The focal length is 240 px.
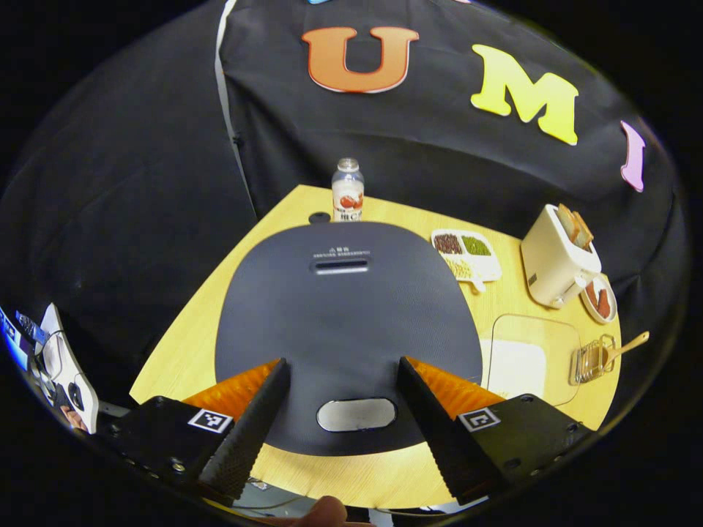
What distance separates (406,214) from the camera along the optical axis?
54.6 cm

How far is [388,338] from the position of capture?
16.5 cm

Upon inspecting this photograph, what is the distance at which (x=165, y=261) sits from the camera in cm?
62.6

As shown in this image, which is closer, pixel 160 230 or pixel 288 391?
pixel 288 391

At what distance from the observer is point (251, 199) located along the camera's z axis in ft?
2.88

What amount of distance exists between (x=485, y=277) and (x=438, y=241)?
132 millimetres

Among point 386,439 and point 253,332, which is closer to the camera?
point 386,439

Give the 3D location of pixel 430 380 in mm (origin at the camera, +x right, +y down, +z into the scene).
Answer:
(46, 76, 114)

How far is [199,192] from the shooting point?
25.35 inches

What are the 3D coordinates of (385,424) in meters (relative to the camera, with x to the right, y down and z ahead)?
(0.023, 0.120, 0.119)

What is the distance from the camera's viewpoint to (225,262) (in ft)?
1.36

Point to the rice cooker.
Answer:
[343,322]

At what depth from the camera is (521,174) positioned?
45.6 centimetres

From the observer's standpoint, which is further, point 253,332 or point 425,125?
point 425,125

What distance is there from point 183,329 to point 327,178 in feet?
1.89

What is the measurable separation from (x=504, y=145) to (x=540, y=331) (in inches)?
19.38

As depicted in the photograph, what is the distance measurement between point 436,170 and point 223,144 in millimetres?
696

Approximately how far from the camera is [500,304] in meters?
0.35
